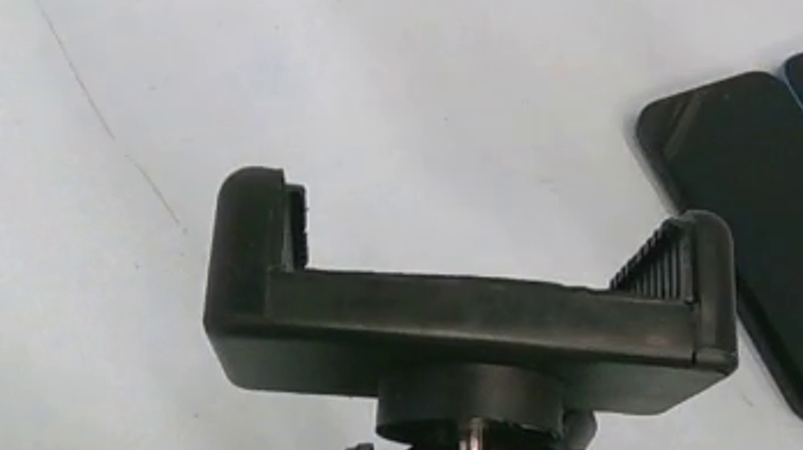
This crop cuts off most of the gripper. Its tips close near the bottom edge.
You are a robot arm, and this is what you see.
Q1. gap between jaw tips and the phone stand near (469, 333)?
(A) 1.4 cm
(B) 3.1 cm
(C) 0.3 cm
(D) 0.7 cm
A1. B

